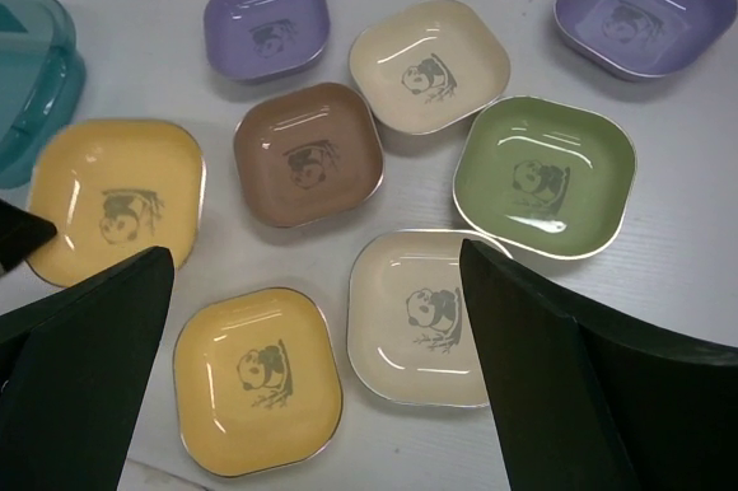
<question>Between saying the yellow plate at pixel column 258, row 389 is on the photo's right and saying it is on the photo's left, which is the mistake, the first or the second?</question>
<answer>the first</answer>
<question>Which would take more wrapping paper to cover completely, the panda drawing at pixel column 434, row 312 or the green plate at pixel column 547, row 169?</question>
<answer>the green plate</answer>
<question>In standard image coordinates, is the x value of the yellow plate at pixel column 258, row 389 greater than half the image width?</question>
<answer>no</answer>
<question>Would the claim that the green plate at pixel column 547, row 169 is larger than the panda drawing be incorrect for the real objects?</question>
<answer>no</answer>
